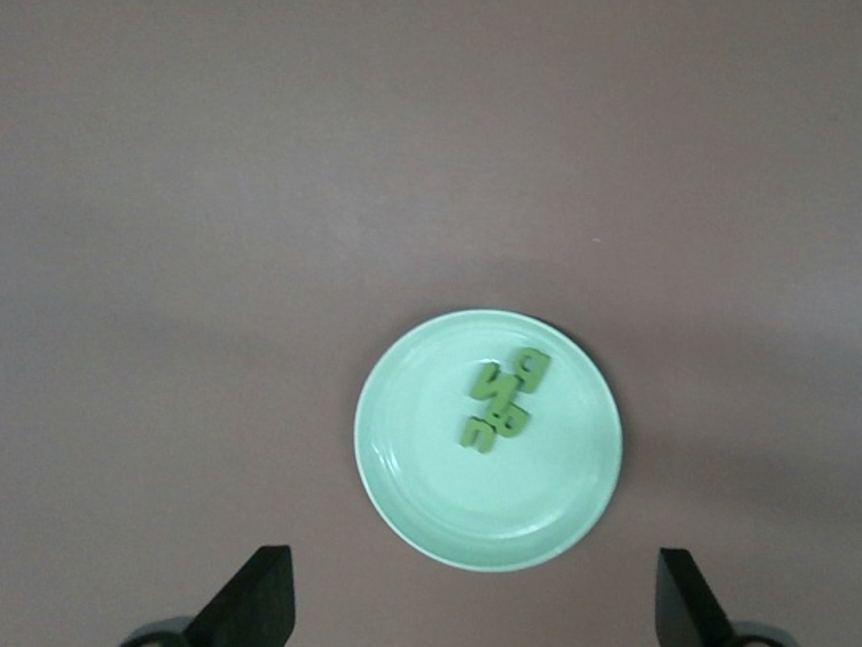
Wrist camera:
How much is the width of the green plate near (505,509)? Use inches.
That'd be about 7.8 in.
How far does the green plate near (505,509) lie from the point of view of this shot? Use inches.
Roughly 19.2 in from the viewpoint.
